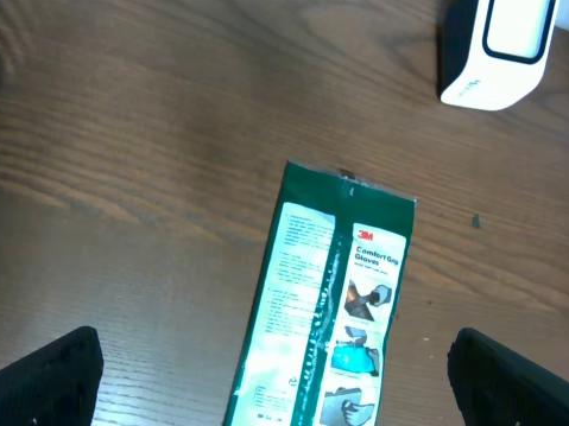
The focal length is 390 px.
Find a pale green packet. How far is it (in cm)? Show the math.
Pixel: (308, 382)
Endpoints: (257, 293), (390, 325)
Size in the image = sqrt((390 - 257)^2 + (325 - 293)^2) = 137 px
Actual size: about 13.0 cm
Depth = focal length * actual size / size in the image = 390 * 13.0 / 137 = 37.0 cm
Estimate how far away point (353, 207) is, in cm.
38.2
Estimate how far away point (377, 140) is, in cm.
40.4
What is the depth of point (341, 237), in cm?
37.0
